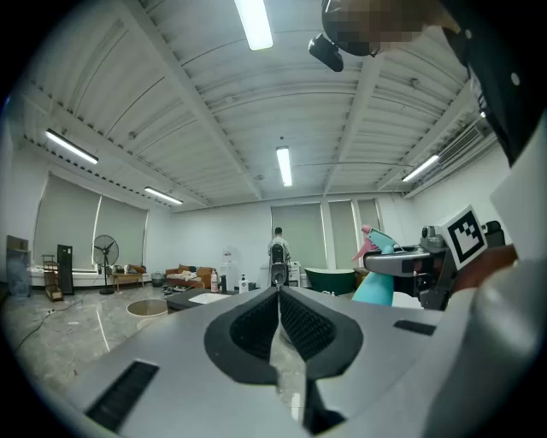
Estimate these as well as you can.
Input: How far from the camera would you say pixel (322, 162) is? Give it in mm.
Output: Approx. 2483 mm.
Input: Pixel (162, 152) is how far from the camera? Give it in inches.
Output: Approx. 68.2 in.
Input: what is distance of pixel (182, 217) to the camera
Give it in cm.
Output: Approx. 427.0 cm.
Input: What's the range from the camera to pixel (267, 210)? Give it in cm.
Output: Approx. 390.8 cm.
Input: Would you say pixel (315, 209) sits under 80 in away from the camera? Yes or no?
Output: No.
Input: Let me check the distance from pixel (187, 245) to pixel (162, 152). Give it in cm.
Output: Approx. 327.4 cm.
